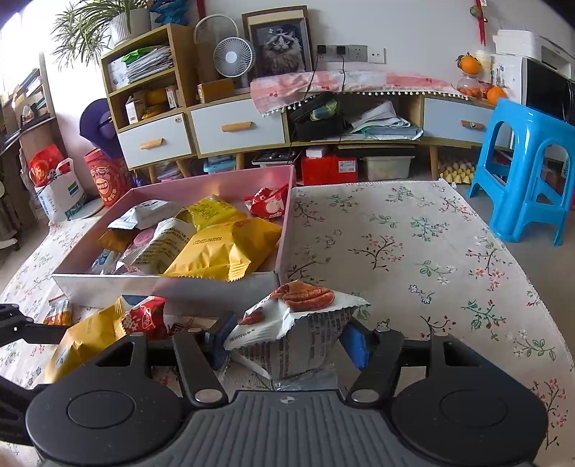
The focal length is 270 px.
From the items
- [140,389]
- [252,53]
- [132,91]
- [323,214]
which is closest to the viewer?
[140,389]

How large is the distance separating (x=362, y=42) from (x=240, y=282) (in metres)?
1.258

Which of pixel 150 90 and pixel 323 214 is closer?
pixel 323 214

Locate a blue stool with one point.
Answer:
[528,165]

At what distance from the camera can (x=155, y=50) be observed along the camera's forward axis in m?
0.731

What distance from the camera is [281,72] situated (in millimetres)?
997

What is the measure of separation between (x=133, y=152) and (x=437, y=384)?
1.303m

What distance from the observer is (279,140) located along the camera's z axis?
38.26 inches

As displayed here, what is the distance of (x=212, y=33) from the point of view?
0.848 m

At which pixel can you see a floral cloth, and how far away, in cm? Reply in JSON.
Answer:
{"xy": [413, 251], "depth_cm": 24.0}

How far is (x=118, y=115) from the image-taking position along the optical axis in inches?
36.21

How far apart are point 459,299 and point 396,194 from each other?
18.5 centimetres

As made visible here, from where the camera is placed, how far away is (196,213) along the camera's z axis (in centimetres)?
28.8

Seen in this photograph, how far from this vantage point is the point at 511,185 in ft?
2.012

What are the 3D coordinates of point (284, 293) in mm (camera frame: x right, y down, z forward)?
(-2, 18, 121)

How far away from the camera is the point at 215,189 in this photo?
13.37 inches

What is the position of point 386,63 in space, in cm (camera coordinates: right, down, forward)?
(44.7, -87.5, 93.6)

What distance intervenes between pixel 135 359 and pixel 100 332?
13.2cm

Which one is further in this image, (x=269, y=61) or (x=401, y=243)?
(x=269, y=61)

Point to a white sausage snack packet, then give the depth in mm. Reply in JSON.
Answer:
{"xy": [298, 334], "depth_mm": 111}
